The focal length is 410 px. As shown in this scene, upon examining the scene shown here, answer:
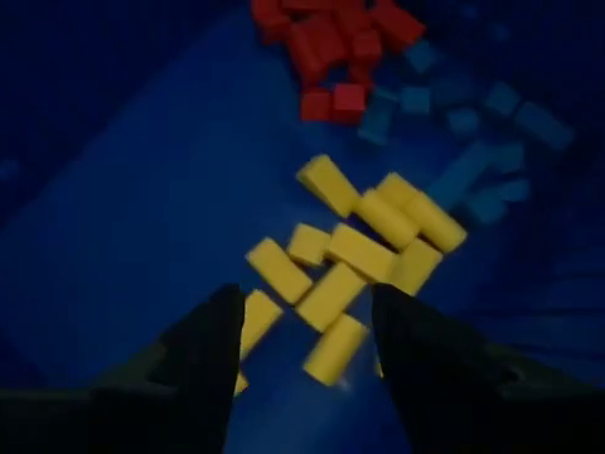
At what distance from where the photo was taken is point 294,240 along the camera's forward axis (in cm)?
37.5

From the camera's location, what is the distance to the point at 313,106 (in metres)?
0.427

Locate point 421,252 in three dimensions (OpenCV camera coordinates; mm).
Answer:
(111, 24, 393)

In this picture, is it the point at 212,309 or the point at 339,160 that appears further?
the point at 339,160

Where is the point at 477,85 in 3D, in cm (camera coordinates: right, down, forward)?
(18.5, -15.1, 44.8)

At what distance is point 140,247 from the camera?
37.9cm

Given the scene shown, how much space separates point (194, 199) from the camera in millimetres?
397

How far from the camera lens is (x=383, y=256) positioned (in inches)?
14.98

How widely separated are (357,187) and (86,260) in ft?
0.900

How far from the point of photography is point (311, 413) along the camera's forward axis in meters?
0.370

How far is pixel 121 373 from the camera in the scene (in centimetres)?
6.1

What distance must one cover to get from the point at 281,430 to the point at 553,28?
0.432m

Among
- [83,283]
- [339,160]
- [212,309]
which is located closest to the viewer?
[212,309]

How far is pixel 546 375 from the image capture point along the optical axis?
2.56 inches

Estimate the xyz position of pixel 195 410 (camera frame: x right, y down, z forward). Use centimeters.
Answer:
(-1.6, 2.8, 6.1)

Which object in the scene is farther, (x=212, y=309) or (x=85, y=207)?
(x=85, y=207)

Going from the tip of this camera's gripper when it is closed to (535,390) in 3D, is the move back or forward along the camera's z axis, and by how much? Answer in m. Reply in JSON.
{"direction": "back", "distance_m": 0.052}

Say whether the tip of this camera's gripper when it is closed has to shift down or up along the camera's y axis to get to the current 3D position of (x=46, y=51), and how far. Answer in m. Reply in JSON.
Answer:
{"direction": "up", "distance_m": 0.146}

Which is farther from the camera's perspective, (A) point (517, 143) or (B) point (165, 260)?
(A) point (517, 143)

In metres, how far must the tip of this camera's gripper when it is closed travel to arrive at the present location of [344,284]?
0.265

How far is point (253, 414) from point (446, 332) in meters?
0.327

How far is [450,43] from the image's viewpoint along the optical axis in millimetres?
450

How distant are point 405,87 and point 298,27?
5.14 inches

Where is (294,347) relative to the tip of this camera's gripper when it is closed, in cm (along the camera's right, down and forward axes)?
(-1.0, 9.3, 27.1)

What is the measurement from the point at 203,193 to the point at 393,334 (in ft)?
1.100

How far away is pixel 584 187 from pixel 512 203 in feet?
0.208

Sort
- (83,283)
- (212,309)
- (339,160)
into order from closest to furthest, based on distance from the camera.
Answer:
(212,309) < (83,283) < (339,160)
